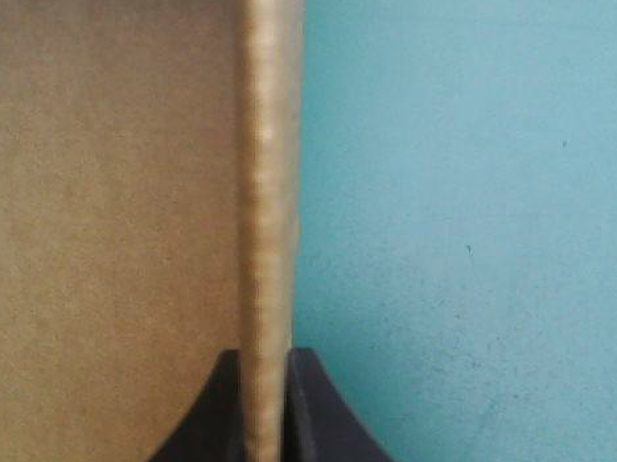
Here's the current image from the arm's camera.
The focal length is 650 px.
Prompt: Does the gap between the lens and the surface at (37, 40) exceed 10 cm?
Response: Yes.

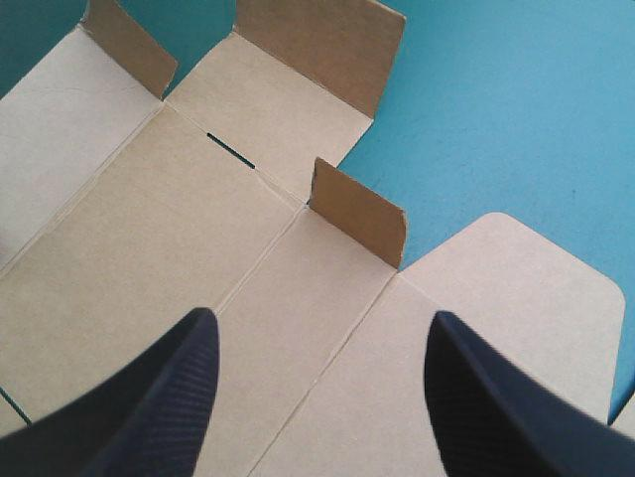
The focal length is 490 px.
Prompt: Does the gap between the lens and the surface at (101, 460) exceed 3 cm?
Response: Yes.

